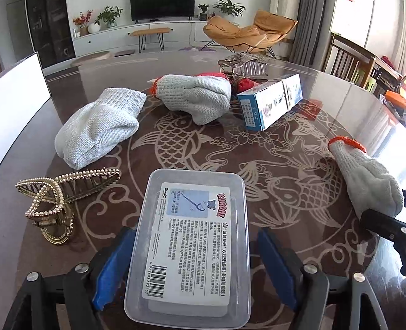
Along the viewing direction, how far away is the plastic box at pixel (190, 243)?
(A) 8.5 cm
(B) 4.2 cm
(A) 8.5 cm

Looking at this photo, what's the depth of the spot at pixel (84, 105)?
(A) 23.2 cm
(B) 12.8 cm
(A) 23.2 cm

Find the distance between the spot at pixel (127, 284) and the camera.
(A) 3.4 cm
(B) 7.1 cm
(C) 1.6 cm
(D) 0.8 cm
(B) 7.1 cm

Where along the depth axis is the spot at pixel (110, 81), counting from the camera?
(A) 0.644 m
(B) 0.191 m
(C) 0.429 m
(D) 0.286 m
(D) 0.286 m

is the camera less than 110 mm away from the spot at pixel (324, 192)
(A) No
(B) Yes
(A) No

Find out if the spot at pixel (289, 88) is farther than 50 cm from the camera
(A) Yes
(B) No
(B) No

